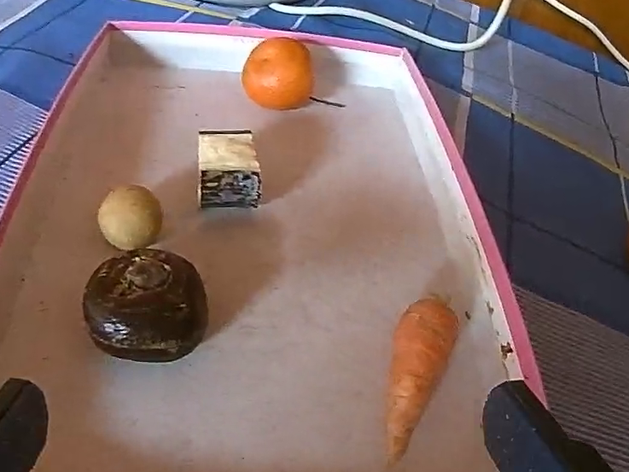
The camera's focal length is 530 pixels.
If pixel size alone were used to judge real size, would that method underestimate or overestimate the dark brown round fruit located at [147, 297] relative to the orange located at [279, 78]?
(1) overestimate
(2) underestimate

1

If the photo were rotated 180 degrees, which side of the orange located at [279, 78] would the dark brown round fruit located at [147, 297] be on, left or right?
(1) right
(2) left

1

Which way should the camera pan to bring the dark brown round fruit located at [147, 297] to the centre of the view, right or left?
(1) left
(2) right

1

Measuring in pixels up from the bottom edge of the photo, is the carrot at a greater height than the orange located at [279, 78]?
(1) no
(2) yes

1

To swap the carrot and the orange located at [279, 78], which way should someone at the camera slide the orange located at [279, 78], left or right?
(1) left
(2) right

2

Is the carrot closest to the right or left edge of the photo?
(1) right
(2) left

1

